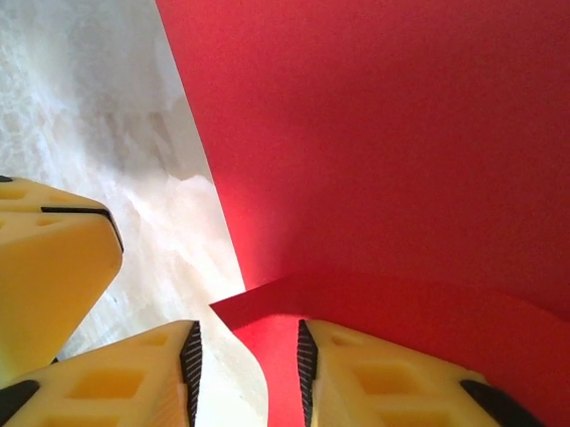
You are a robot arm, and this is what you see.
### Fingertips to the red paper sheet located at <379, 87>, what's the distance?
6.3 centimeters

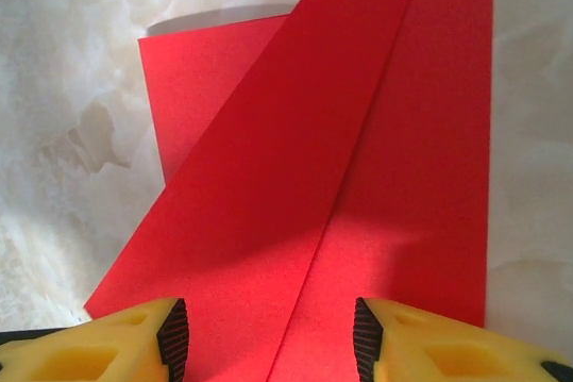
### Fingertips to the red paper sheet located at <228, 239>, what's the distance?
3.2 centimeters

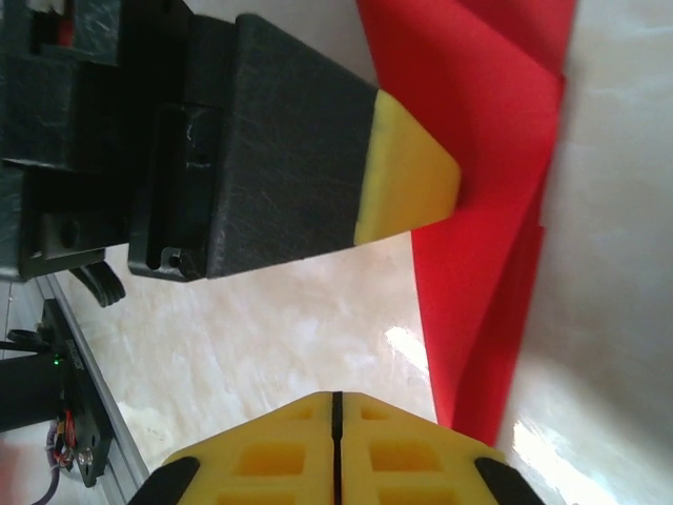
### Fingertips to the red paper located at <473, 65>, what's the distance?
10.4 centimeters

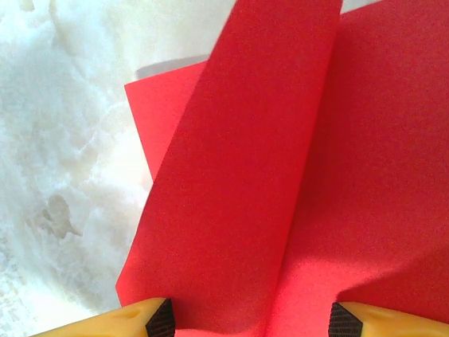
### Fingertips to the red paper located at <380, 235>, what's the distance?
4.3 centimeters

